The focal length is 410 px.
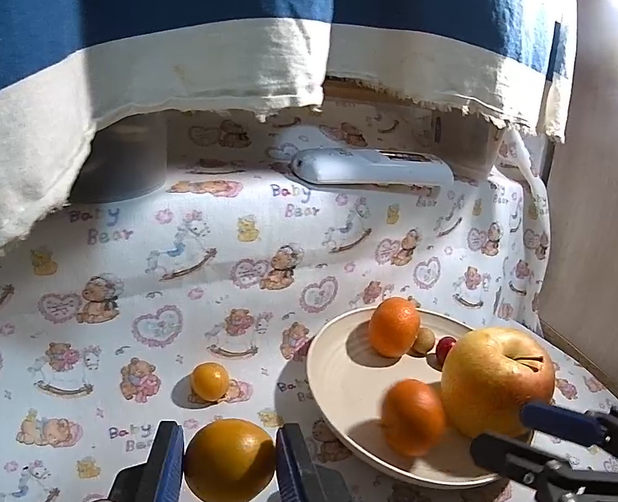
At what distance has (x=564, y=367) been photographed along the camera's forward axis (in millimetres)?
396

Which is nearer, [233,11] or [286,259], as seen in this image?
[233,11]

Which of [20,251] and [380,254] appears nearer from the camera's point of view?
[20,251]

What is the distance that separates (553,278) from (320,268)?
13.16 inches

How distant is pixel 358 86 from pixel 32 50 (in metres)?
0.403

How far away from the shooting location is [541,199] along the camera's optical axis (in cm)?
43.6

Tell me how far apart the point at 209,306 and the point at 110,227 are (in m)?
0.093

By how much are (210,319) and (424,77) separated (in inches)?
9.33

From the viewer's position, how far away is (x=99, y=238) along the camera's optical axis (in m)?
0.217

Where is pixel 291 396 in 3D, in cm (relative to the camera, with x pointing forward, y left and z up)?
(29.4, 1.1, -10.9)

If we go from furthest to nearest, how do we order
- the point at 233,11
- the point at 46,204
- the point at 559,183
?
the point at 559,183
the point at 233,11
the point at 46,204

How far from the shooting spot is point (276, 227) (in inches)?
11.12

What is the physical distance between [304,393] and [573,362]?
0.344 meters

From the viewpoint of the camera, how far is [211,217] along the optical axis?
254 mm

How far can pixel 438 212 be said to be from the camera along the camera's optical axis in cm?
37.4

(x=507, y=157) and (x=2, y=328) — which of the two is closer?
(x=2, y=328)

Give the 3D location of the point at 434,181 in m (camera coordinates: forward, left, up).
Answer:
(0.332, -0.106, 0.061)

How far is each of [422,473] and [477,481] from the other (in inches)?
1.65

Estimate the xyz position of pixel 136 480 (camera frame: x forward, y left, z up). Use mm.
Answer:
(78, 39, -53)

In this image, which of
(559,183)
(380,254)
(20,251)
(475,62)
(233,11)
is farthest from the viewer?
(559,183)

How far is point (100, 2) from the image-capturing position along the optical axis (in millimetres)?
145

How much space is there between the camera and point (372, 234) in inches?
13.22

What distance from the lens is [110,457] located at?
0.215 m
